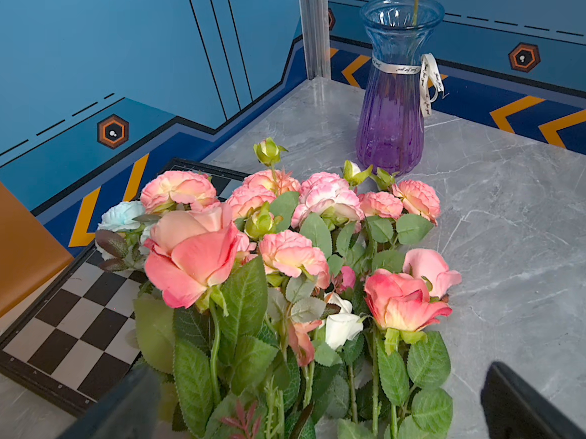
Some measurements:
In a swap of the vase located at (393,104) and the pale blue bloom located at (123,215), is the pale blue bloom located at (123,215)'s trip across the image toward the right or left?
right
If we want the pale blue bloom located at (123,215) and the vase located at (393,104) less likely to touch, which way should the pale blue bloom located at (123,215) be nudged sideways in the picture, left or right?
left
